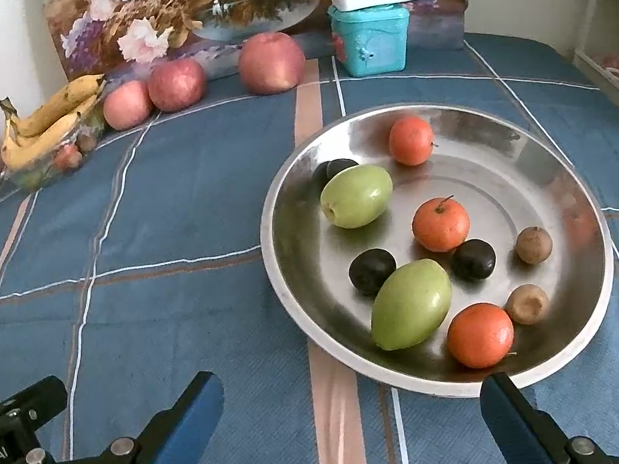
Q: Say the depth of the metal plate near (x=512, y=182).
A: 240mm.
Q: Please identify which of the teal box near (x=367, y=37) and the smooth green mango-shaped fruit near (x=411, y=304) is nearest the camera.
A: The smooth green mango-shaped fruit.
Q: Looking at the smooth green mango-shaped fruit near (x=411, y=304), how wide is it?
A: 36mm.
Q: Roughly how long would you say the smooth green mango-shaped fruit near (x=411, y=304) is?
A: 52mm.
Q: I need the actual distance from the metal plate near (x=512, y=182) to the teal box near (x=367, y=37), not the on-screen one.
A: 219mm.
